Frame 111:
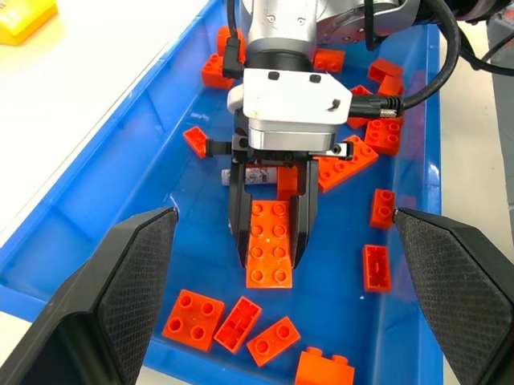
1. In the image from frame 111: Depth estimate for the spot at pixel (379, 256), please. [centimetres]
21.1 centimetres.
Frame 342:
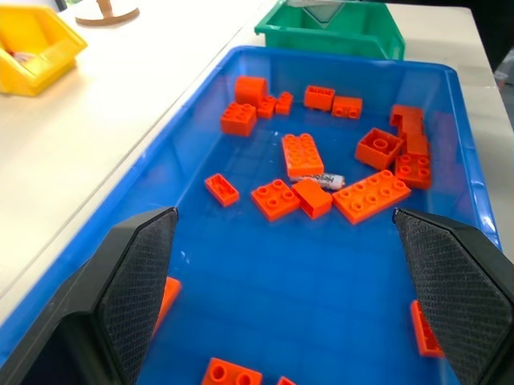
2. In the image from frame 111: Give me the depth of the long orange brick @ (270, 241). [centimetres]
21.4 centimetres.
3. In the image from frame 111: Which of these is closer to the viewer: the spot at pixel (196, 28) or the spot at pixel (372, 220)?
The spot at pixel (372, 220).
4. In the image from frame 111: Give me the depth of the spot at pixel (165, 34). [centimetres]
40.6 centimetres.
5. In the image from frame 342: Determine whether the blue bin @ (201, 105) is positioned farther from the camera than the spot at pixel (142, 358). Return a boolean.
True
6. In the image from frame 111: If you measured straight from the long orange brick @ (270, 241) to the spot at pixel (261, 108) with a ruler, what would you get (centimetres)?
10.1 centimetres.
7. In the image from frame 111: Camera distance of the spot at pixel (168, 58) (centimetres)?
26.8 centimetres.
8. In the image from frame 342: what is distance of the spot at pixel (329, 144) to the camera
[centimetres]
31.6 centimetres.
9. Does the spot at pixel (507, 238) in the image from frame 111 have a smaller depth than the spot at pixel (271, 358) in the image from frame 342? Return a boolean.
False
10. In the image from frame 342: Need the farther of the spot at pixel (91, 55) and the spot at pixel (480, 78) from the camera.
The spot at pixel (91, 55).
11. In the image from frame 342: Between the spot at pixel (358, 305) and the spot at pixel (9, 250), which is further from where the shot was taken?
The spot at pixel (9, 250).
